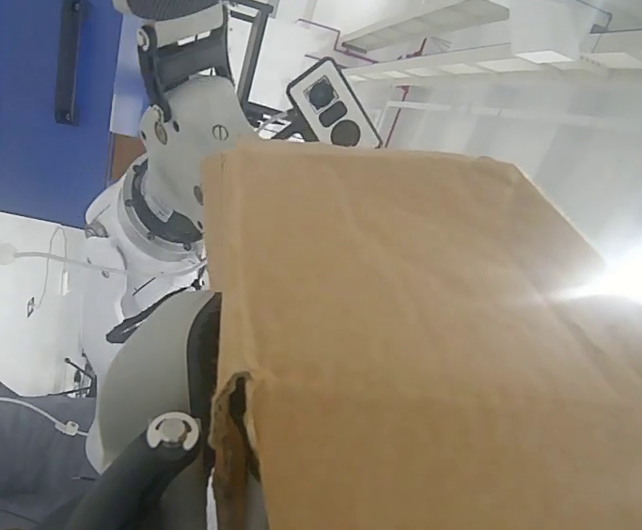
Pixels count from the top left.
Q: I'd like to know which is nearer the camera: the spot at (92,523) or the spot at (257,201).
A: spot at (92,523)
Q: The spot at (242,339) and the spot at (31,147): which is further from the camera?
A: spot at (31,147)
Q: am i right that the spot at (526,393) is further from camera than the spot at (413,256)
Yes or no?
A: No
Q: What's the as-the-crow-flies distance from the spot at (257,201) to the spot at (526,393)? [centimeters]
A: 6.7
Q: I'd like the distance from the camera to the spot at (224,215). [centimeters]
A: 10.5
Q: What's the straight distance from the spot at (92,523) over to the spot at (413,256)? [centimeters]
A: 8.0
